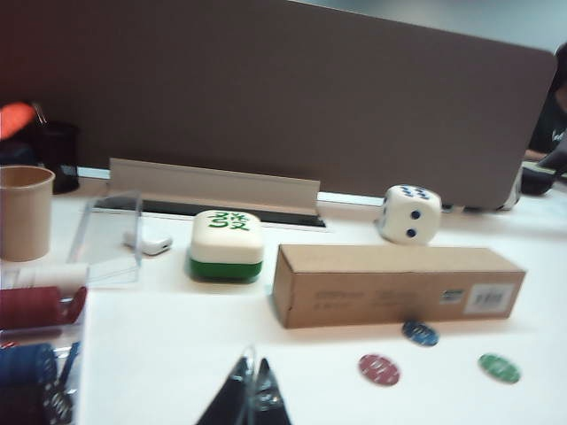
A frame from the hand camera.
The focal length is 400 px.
Which of the two, the red chip at pixel (375, 367) or the long brown rectangular box at pixel (328, 285), is longer in real life?
Answer:
the long brown rectangular box
For the paper cup, the stationary target, which direction must the long brown rectangular box at pixel (328, 285) be moved horizontally in the image?
Answer:
left
Given that the paper cup won't move, must the green chip at pixel (494, 365) go left or right to reach it?
Answer:
left
Pick the red chip at pixel (375, 367) as your reference: is the paper cup to the left or to the right in the frame?
Answer:
left
